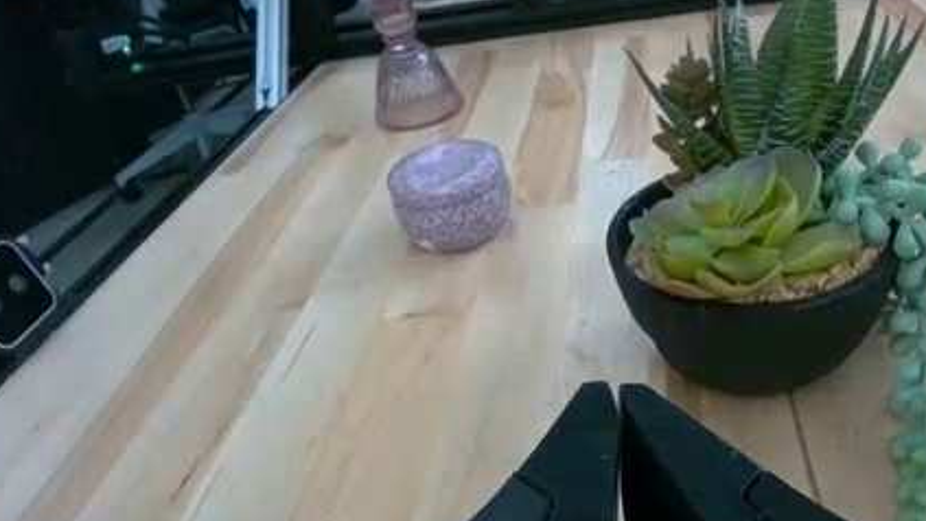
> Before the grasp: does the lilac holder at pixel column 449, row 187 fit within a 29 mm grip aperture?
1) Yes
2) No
2
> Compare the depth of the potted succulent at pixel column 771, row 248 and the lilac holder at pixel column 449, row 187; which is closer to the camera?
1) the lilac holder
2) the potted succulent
2
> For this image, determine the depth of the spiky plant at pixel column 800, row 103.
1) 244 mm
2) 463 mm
1
